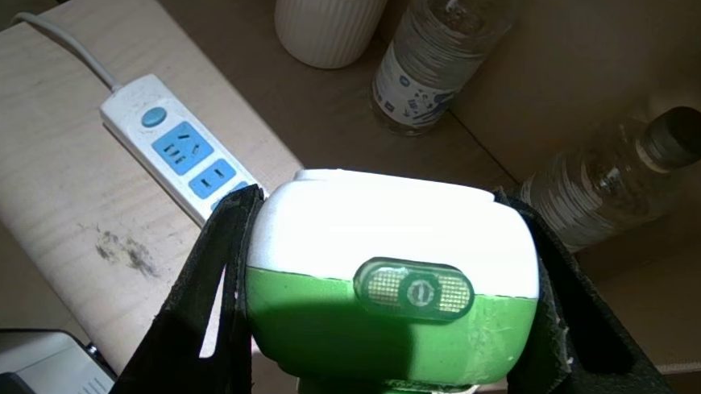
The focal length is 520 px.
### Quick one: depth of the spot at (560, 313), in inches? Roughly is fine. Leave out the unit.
3

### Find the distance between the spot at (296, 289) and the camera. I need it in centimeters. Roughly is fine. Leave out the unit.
8

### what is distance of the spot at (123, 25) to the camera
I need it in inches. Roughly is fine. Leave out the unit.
18

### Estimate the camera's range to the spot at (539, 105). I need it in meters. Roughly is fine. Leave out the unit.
0.41

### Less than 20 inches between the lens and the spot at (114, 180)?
yes

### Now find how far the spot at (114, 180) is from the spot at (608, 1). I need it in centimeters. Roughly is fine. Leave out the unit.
36

